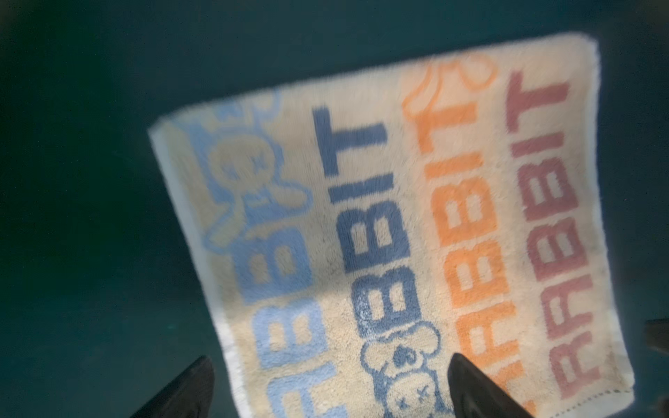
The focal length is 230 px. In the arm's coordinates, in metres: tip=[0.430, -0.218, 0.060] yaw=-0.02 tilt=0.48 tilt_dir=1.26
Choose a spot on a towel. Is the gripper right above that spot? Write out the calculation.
Towel: pixel (398, 224)
Going straight down, the gripper lands at: (317, 305)
Offset right in the picture ≈ 0.051 m
Offset up in the picture ≈ 0.047 m
Picture right, in the arm's axes = (cos(yaw), sin(yaw)) = (cos(-0.02), sin(-0.02)) = (1.000, -0.020)
Picture up, in the arm's axes = (-sin(yaw), cos(yaw)) = (0.020, 1.000)
Move = offset right × picture right + offset up × picture up = 0.051 × (1.000, -0.020) + 0.047 × (0.020, 1.000) = (0.052, 0.046) m
New position = tip + move = (0.430, -0.218) + (0.052, 0.046) = (0.482, -0.172) m
Distance to move = √(0.052² + 0.046²) = 0.069 m
Lined up (within 0.02 m)? 0.069 ≥ 0.02, so no
